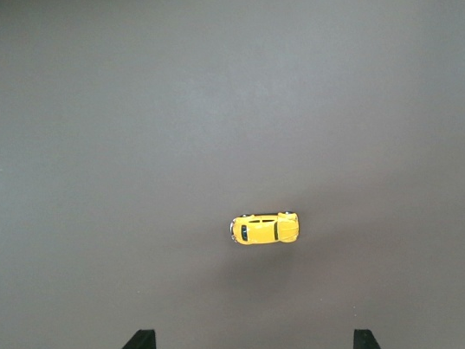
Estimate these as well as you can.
The distance from the camera to the car is 52.7 centimeters.
The estimated length of the car is 11.0 centimeters.
To fit around the car, the fingers should spread 4.6 centimeters.
